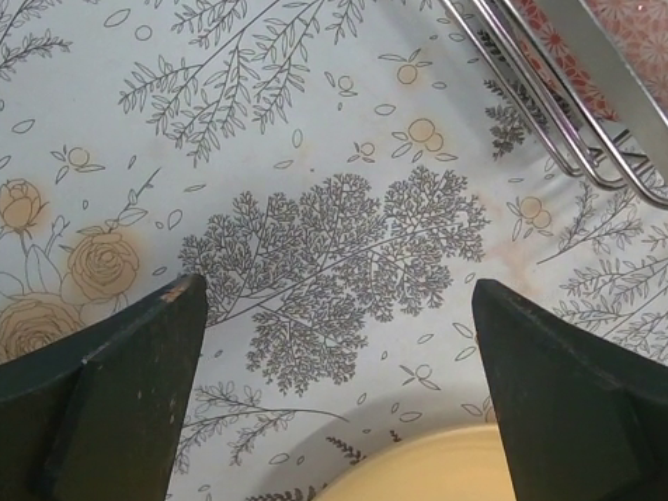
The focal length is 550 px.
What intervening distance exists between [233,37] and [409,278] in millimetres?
123

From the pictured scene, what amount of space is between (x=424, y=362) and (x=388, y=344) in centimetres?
1.9

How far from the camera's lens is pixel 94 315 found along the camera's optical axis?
8.85 inches

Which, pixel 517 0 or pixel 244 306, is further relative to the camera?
pixel 244 306

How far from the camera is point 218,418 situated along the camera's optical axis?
0.774 ft

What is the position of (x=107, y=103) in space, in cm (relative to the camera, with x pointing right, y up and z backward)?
(-8.9, 5.8, -21.5)

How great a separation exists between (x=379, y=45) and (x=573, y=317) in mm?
149

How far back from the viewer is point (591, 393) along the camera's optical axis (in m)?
0.081

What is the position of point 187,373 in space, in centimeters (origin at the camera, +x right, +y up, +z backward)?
(-3.6, -3.0, -13.7)

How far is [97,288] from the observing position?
22.3cm

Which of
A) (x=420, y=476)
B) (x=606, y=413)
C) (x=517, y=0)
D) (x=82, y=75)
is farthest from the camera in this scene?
(x=420, y=476)

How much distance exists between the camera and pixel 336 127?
22.6cm

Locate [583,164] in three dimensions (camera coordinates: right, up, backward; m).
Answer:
(0.086, 0.030, -0.186)

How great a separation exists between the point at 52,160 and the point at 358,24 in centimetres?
13.4

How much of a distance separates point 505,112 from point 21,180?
0.200 metres

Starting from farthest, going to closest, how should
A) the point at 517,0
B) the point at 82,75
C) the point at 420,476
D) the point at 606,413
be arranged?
1. the point at 420,476
2. the point at 82,75
3. the point at 517,0
4. the point at 606,413

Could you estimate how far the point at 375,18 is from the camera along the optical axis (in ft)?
0.730

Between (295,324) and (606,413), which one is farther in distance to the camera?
(295,324)

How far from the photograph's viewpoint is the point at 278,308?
233 mm

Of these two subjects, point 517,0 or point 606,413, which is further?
point 517,0

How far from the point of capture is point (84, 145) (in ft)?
0.709

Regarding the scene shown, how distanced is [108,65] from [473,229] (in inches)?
6.46

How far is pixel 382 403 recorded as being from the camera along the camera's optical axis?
9.59 inches
